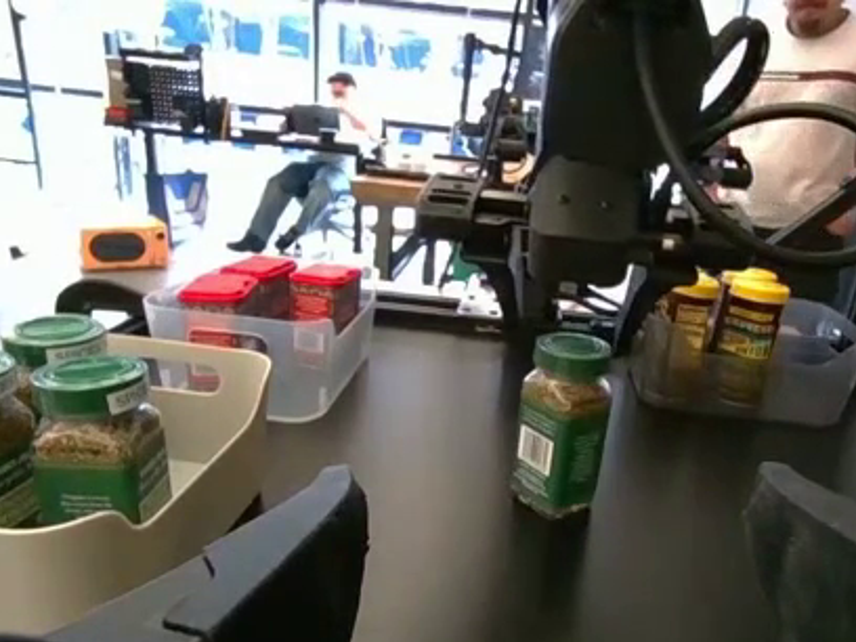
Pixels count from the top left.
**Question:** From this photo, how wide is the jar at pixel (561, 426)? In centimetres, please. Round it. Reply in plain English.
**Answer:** The real-world width of the jar at pixel (561, 426) is close to 5 centimetres.

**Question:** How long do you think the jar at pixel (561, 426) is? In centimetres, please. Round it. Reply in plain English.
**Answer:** The estimate for the length of the jar at pixel (561, 426) is 12 centimetres.

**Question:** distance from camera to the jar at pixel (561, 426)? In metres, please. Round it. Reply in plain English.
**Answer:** From the viewpoint of this photo, the jar at pixel (561, 426) is 0.40 metres away.

